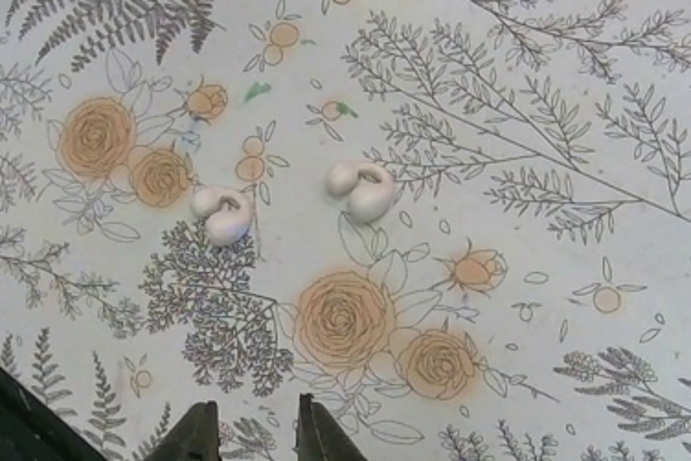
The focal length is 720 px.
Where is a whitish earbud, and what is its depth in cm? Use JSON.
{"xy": [366, 182], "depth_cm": 29.1}
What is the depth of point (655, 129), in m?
0.263
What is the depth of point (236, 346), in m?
0.303
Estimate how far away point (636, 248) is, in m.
0.260
